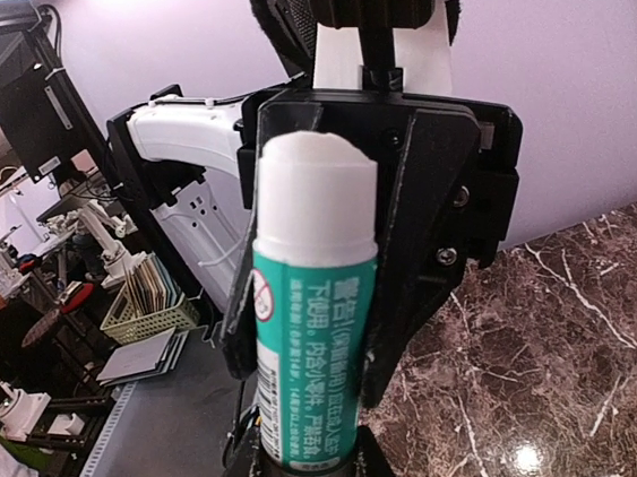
What is the distance between the camera and pixel (71, 382)? Round it. Answer: About 210 centimeters from the camera.
Between pixel (19, 405) and pixel (34, 231), which is at greater depth? Answer: That's pixel (34, 231).
which of pixel (290, 401) and pixel (363, 140) does the camera see from farther away Answer: Pixel (363, 140) is farther.
Say the depth of pixel (16, 141). Round it. Answer: About 62 centimeters.
What's the z-distance of pixel (535, 132) from the camera? Round it. Answer: About 55 centimeters.
